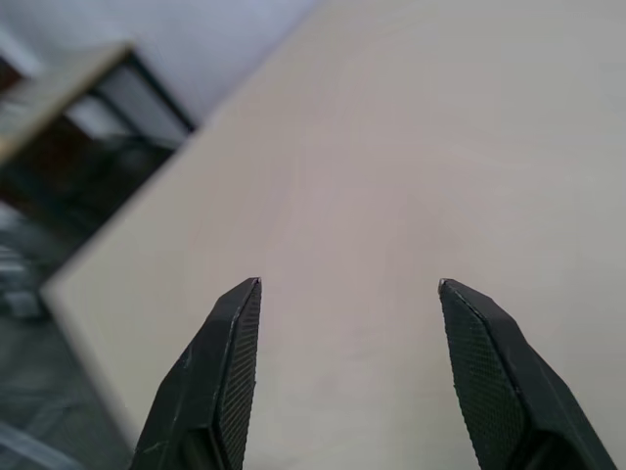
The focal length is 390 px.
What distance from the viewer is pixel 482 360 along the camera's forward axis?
0.257ft

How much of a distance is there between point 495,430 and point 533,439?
0.036 ft

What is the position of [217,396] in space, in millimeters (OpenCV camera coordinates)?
(-17, 29, 67)

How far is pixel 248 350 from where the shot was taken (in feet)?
0.291

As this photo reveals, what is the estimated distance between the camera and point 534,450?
6.4 centimetres

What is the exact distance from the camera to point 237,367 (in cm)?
7.7

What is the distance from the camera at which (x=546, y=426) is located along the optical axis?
61mm

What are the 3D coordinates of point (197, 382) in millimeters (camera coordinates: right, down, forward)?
(-21, 27, 69)

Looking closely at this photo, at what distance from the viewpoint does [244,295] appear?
0.095 metres

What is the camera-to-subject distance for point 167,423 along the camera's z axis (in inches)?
2.46

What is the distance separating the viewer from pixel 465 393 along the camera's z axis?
0.088 meters

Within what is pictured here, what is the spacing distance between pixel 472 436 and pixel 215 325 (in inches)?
2.39

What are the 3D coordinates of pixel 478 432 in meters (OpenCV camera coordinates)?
(0.035, 0.042, 0.080)

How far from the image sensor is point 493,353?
0.074 metres
